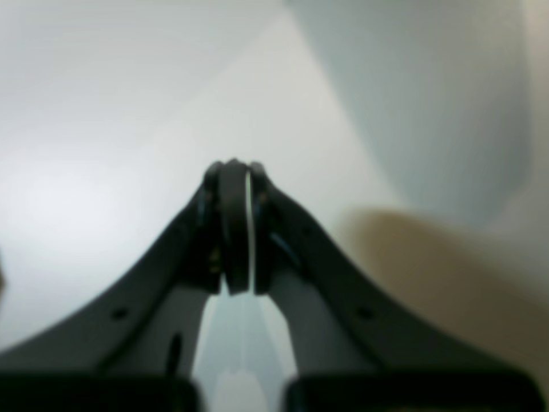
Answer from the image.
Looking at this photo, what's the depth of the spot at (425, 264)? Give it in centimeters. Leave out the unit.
15.9
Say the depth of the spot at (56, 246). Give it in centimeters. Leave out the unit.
16.5
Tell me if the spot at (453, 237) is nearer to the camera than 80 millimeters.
Nope.
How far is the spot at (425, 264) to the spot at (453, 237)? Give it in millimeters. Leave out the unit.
19
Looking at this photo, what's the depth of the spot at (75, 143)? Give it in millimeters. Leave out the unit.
173
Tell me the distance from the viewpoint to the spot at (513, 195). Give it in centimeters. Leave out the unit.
16.2
